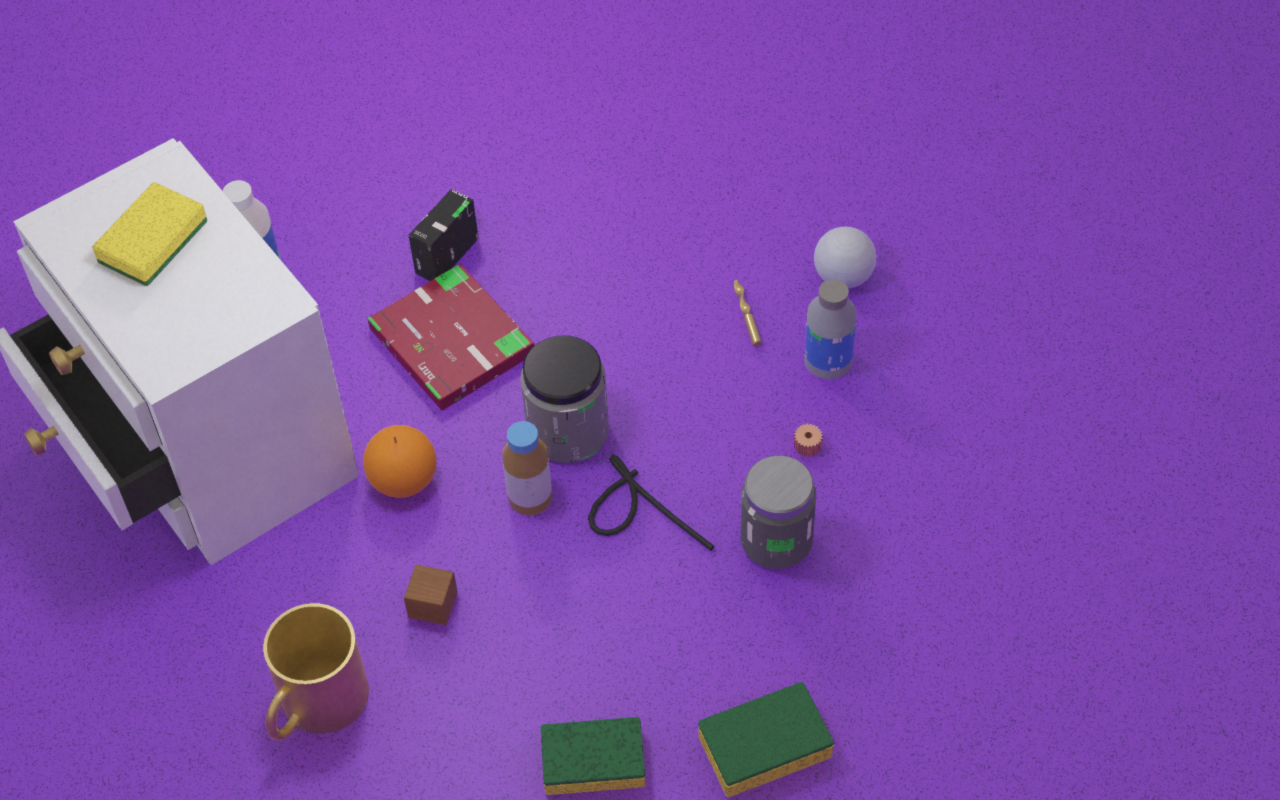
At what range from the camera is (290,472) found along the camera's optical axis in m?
2.078

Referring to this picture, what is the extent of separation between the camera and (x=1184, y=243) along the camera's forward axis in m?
2.307

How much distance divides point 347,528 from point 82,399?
0.292 m

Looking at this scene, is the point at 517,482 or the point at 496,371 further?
the point at 496,371

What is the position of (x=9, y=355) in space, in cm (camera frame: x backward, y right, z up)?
(-204.3, -61.2, 4.3)

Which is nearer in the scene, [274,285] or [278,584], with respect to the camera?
[274,285]

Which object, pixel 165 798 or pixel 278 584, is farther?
pixel 278 584

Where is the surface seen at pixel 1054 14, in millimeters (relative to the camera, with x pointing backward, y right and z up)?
(-2519, 496, 461)

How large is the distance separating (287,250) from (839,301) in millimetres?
632

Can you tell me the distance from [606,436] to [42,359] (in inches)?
22.56

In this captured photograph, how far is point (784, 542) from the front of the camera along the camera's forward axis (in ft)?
6.671

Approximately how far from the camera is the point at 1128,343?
2.230 meters

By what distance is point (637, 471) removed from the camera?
7.036ft

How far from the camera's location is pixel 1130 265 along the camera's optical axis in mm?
2291

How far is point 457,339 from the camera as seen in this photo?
2232 mm

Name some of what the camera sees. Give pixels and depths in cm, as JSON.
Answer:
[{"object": "jar", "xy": [566, 397], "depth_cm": 206.8}, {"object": "ball", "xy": [845, 256], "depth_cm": 223.2}]

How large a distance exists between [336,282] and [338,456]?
272 mm

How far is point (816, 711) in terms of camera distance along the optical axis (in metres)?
1.953
